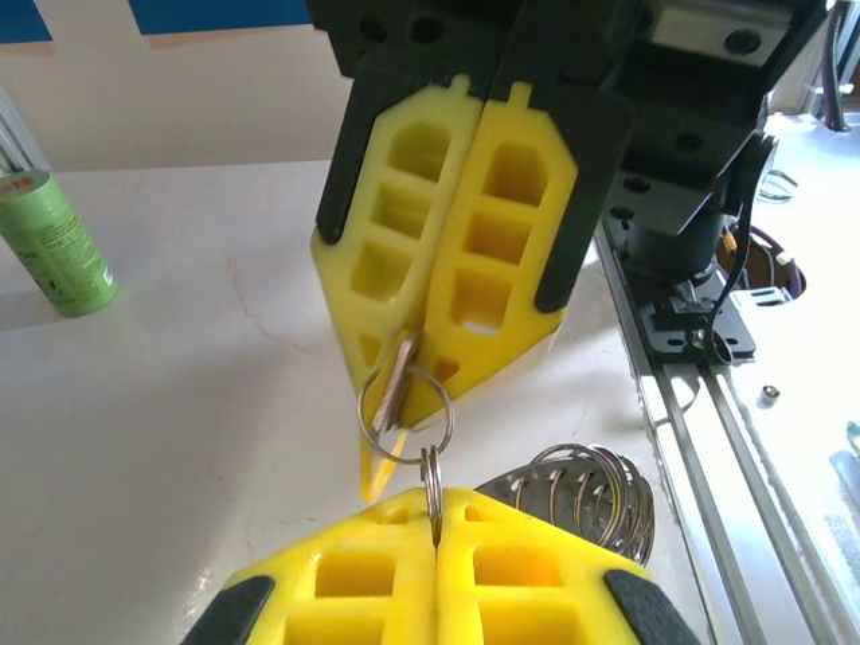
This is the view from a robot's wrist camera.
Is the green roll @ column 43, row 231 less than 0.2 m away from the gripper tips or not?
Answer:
No.
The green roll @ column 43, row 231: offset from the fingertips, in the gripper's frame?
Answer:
0.286 m to the left; 0.034 m down; 0.301 m forward.
